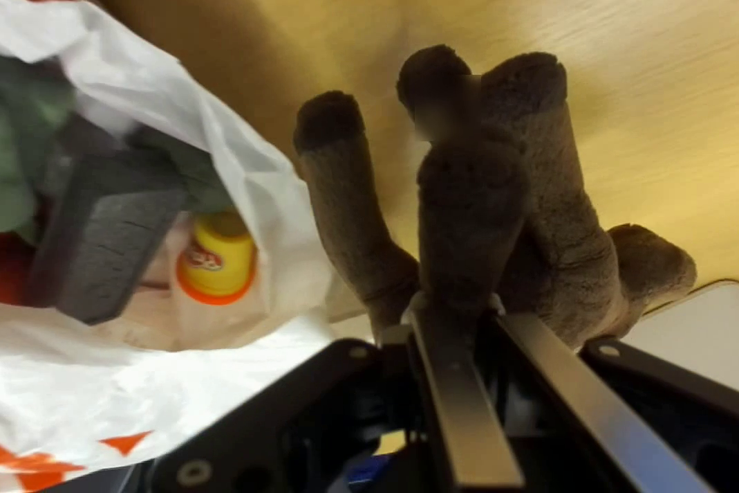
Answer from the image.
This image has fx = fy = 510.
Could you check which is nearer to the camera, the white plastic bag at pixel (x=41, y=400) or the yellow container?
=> white plastic bag
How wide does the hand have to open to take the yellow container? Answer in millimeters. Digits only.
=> 52
